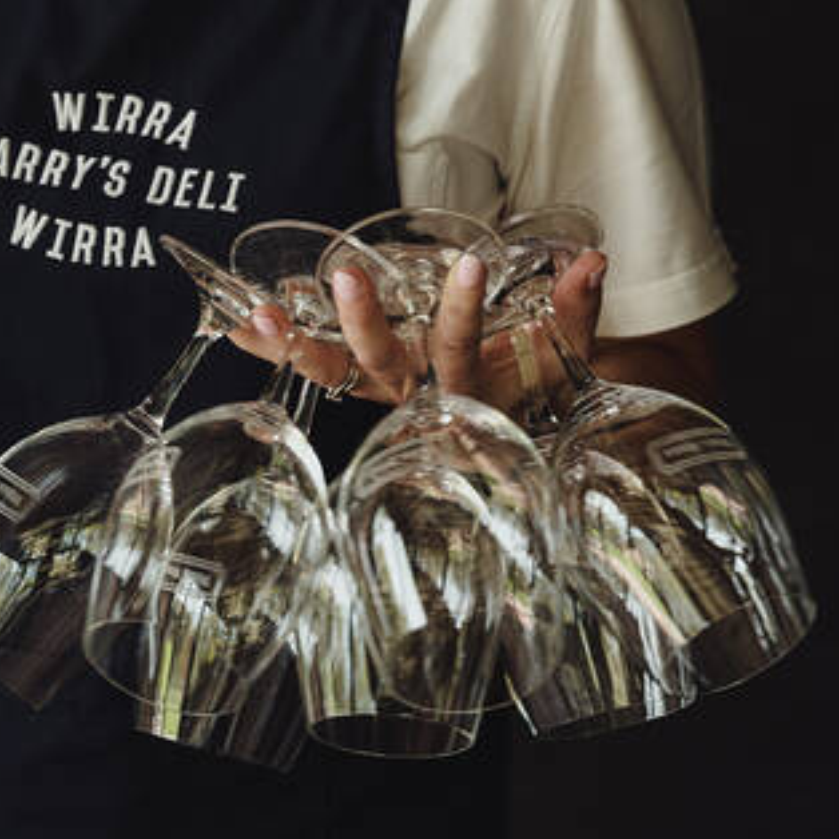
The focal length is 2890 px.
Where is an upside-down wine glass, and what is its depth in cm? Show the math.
Location: (442, 492)
Edge pixels: (404, 209), (474, 728)
Size in the image = sqrt((474 - 404)**2 + (728 - 209)**2) = 524 px
True size ~ 19.5 cm
Depth = focal length * true size / size in the image = 2890 * 19.5 / 524 = 107.5 cm
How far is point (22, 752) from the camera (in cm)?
156.0
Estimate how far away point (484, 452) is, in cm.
108.0
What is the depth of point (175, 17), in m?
1.52
